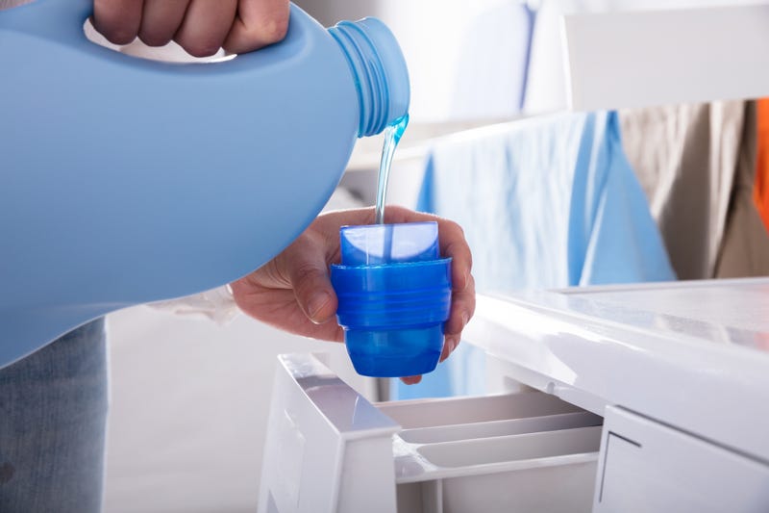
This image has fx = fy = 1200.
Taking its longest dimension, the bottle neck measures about 2.1 in.
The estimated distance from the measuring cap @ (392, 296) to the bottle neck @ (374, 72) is 4.4 in.
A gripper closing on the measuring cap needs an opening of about 2.2 in.
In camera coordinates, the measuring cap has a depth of 23.5 in.
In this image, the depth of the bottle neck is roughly 23.3 in.
